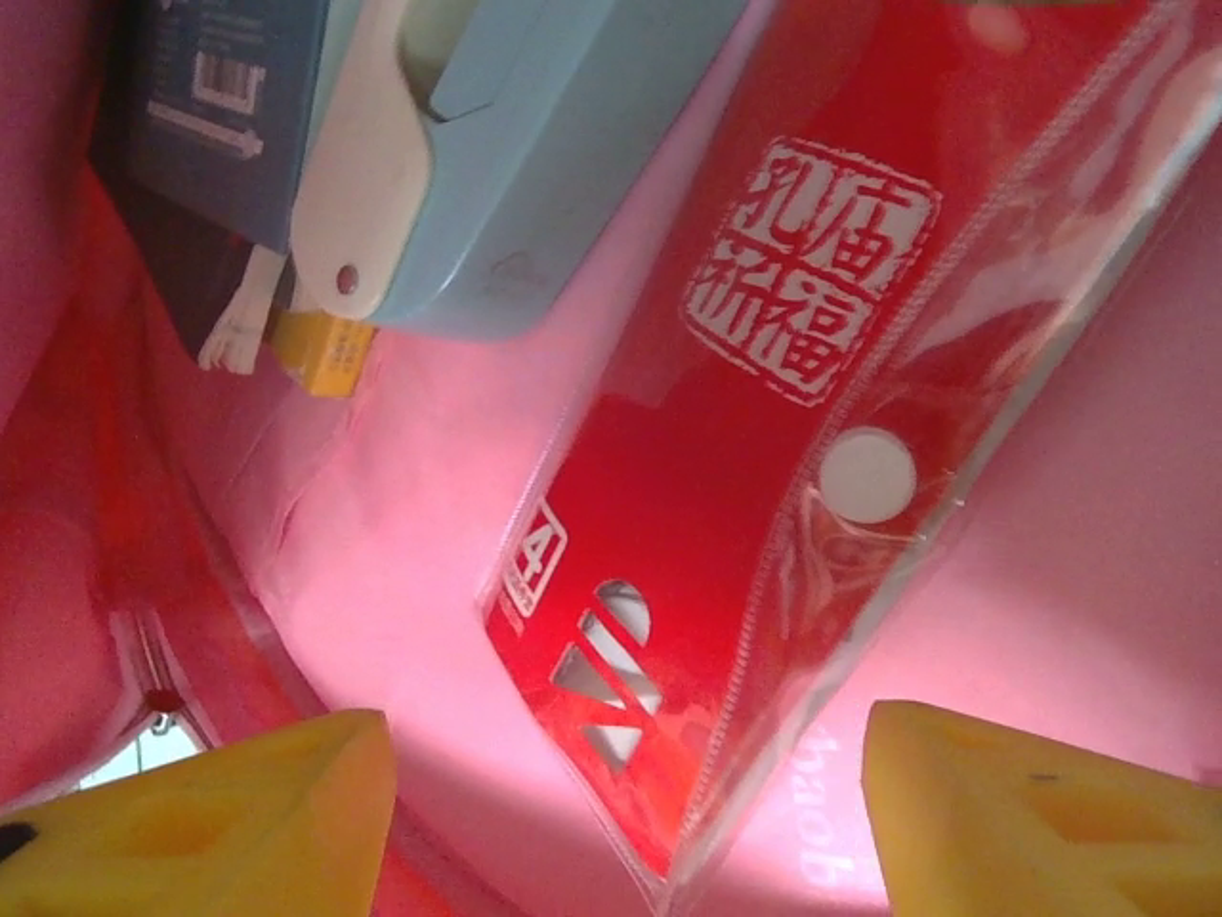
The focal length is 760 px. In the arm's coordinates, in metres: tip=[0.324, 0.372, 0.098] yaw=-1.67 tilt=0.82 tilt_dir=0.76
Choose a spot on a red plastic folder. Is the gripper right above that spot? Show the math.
Red plastic folder: pixel (764, 440)
Where the gripper would land: (775, 681)
Gap right in the picture: about -0.001 m
Gap up in the picture: about 0.039 m
Picture right, in the arm's axes = (cos(yaw), sin(yaw)) = (cos(-1.67), sin(-1.67)) = (-0.099, -0.995)
Picture up, in the arm's axes = (-sin(yaw), cos(yaw)) = (0.995, -0.099)
Move = gap right * picture right + gap up * picture up = -0.001 * (-0.099, -0.995) + 0.039 * (0.995, -0.099) = (0.039, -0.003) m
Target = tip + move = (0.324, 0.372) + (0.039, -0.003) = (0.363, 0.369) m
Distance to move = sqrt(0.039^2 + (-0.003)^2) = 0.039 m
Lined up (within 0.02 m)? 0.039 >= 0.02, so no
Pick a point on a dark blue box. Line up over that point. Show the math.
Dark blue box: pixel (212, 115)
Where the gripper would land: (775, 681)
Gap right in the picture: about -0.128 m
Gap up in the picture: about 0.125 m
Picture right, in the arm's axes = (cos(yaw), sin(yaw)) = (cos(-1.67), sin(-1.67)) = (-0.099, -0.995)
Picture up, in the arm's axes = (-sin(yaw), cos(yaw)) = (0.995, -0.099)
Move = gap right * picture right + gap up * picture up = -0.128 * (-0.099, -0.995) + 0.125 * (0.995, -0.099) = (0.137, 0.115) m
Target = tip + move = (0.324, 0.372) + (0.137, 0.115) = (0.461, 0.487) m
Distance to move = sqrt(0.137^2 + 0.115^2) = 0.179 m
Already lined up (within 0.02 m)? 0.179 >= 0.02, so no
